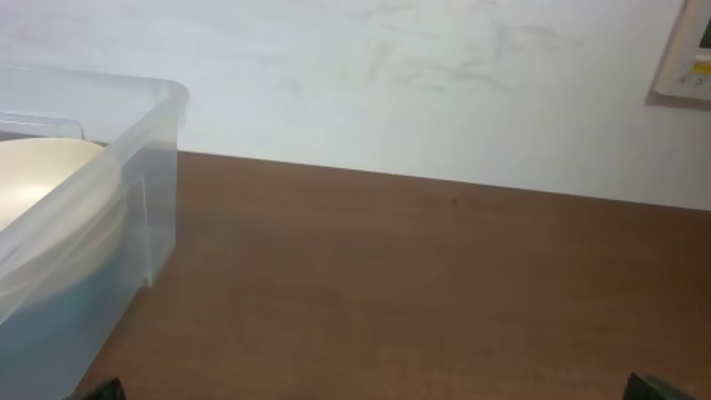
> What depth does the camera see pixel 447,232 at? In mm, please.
509 mm.
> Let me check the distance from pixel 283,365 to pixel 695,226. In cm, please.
54.2 cm.
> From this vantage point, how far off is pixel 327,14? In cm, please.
55.6 cm.
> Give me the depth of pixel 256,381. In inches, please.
12.2 in.
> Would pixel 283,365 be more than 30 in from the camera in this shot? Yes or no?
No.
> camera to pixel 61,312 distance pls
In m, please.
0.264 m.
